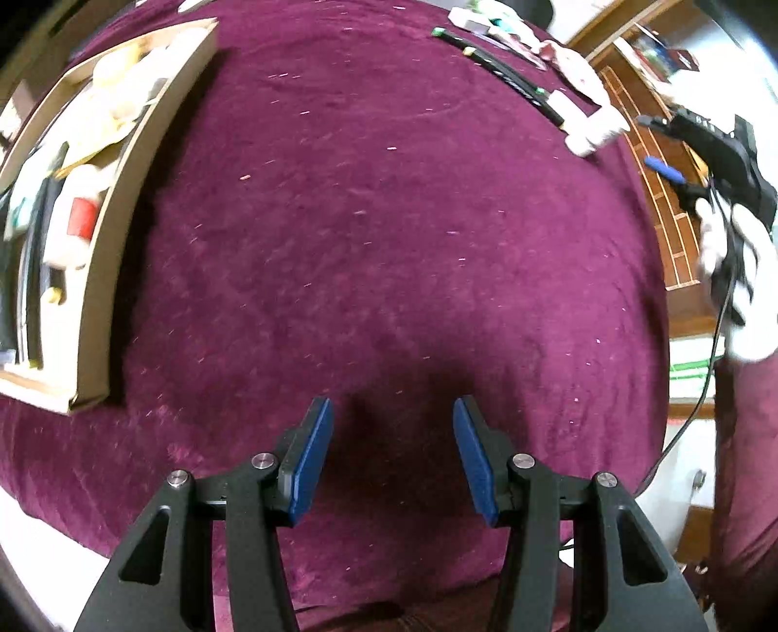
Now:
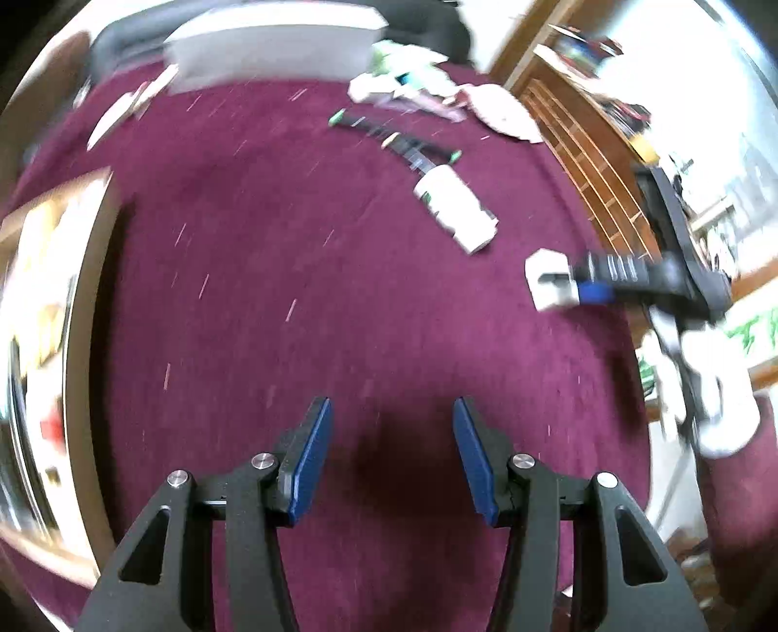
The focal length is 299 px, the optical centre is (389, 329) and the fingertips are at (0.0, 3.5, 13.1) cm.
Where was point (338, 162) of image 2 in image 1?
[439, 63]
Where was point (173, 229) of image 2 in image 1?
[263, 85]
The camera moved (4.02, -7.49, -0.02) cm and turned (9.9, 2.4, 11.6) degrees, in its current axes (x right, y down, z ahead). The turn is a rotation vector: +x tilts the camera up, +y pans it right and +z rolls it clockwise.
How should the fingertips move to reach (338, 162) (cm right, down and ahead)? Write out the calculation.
Match in image 1: (439, 63)
Lens distortion: too large to triangulate
Depth by eye ≈ 26.2 cm
Right of the camera ≈ -5.1 cm
Down from the camera ≈ -16.6 cm
Offset = (right, down, depth) - fingertips = (-5.1, -16.6, 26.2) - (0.0, 3.5, 13.1) = (-5.1, -20.1, 13.1) cm
Between the fingers? no
